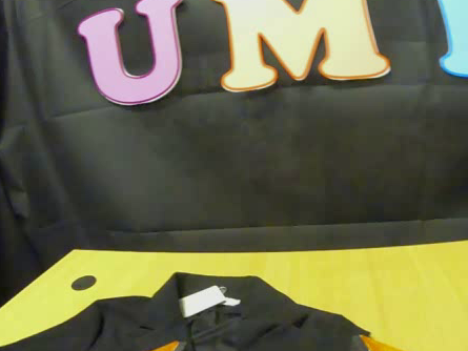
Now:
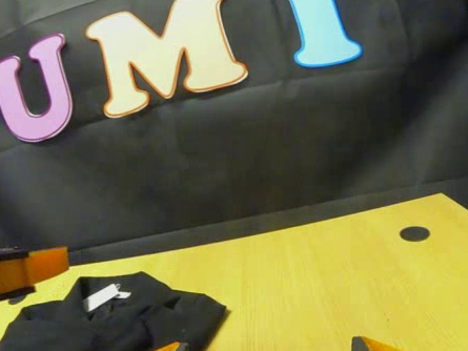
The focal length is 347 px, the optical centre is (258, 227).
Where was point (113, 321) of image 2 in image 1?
[218, 333]
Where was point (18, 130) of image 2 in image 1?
[109, 90]
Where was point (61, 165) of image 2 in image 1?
[154, 136]
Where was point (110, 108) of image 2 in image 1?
[230, 80]
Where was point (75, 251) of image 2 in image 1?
[149, 235]
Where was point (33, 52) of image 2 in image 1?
[141, 6]
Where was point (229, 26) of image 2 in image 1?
[374, 15]
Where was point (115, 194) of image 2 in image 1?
[213, 177]
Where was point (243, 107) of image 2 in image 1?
[378, 105]
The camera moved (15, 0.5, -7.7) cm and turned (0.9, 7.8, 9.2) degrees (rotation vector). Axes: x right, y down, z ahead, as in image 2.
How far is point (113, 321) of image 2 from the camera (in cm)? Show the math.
In image 1: (218, 333)
Lens distortion: too large to triangulate
Depth ≈ 50.4 cm
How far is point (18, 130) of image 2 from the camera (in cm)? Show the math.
In image 1: (109, 90)
Lens distortion: too large to triangulate
Depth ≈ 77.6 cm
